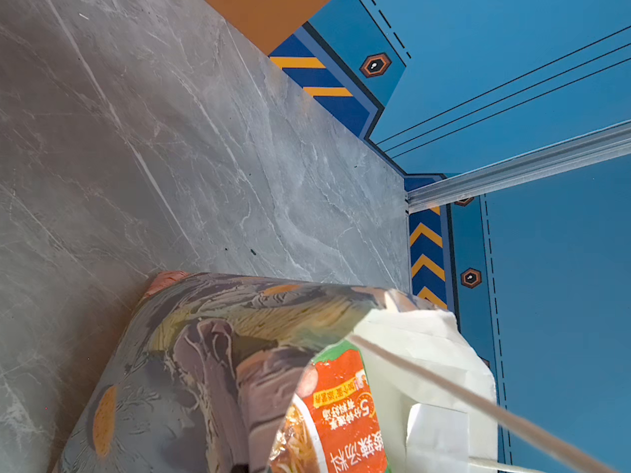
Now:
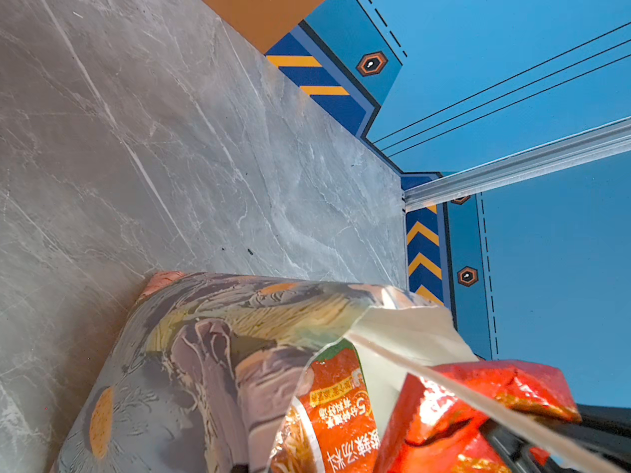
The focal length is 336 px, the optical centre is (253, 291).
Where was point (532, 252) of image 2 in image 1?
[536, 254]
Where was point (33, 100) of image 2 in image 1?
[39, 100]
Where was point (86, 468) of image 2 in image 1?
[89, 465]
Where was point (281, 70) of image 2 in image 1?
[284, 71]
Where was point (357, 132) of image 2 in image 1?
[360, 134]
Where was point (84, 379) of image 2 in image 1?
[88, 378]
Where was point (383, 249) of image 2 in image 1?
[386, 250]
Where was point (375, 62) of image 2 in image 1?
[379, 63]
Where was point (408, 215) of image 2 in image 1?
[411, 216]
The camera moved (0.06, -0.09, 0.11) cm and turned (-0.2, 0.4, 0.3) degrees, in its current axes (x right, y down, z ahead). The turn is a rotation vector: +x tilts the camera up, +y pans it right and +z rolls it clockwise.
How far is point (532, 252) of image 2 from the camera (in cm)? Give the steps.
Match in image 1: (536, 254)
Lens distortion: small
Corrected for the turn = (536, 254) rotated by (0.2, -0.4, -0.3) degrees = (532, 252)
Parallax in x = 532 - 532 = 0 px, too small to triangulate
Depth by eye ≈ 74.1 cm
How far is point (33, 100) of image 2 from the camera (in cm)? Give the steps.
Match in image 1: (39, 100)
Lens distortion: small, but non-square pixels can throw off triangulation
Depth by eye ≈ 29.0 cm
